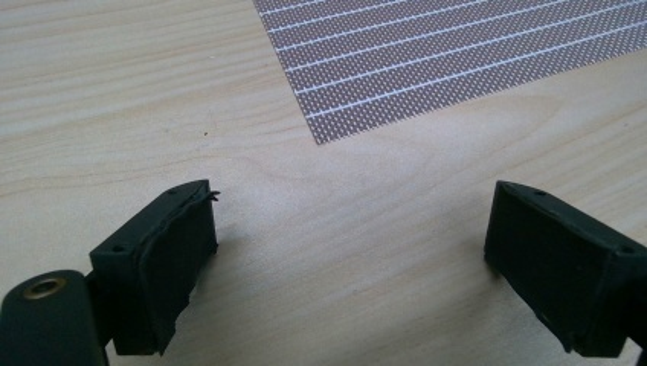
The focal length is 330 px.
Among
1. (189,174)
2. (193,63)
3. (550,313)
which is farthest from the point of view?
(193,63)

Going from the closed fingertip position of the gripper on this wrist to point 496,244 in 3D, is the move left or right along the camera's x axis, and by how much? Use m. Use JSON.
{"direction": "right", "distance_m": 0.037}

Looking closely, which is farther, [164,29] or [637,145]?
[164,29]

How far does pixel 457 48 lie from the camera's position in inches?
5.55

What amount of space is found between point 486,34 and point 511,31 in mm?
12

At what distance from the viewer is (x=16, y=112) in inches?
4.93

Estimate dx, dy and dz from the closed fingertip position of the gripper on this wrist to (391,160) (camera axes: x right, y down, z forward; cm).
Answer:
(1.4, -1.5, 0.2)

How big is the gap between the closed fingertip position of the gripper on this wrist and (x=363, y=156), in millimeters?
18

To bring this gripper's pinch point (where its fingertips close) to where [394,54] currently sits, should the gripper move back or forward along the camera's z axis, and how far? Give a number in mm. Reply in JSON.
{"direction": "forward", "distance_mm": 26}

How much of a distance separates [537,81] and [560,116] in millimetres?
18

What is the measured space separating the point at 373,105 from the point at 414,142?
2.1 centimetres

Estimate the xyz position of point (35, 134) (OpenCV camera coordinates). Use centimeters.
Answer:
(-10.5, -1.8, 12.0)

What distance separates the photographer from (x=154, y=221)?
6.7cm

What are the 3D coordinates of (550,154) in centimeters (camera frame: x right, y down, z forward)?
(8.0, -1.0, 11.6)

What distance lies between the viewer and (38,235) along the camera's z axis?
0.103m

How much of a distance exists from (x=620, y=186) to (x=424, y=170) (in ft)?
0.212

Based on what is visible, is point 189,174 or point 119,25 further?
point 119,25

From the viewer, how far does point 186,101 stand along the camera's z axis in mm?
128

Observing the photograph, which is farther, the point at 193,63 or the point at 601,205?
the point at 193,63

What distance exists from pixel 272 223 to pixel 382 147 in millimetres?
47

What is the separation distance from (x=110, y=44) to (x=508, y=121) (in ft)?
0.549

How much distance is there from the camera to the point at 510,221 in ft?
0.264

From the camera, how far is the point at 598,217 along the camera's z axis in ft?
0.344

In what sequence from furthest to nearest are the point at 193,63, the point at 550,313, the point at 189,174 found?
the point at 193,63, the point at 189,174, the point at 550,313

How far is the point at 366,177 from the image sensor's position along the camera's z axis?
0.112 m

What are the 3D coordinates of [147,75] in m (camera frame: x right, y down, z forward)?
(-0.072, -0.044, 0.134)

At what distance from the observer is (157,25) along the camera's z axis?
149 mm
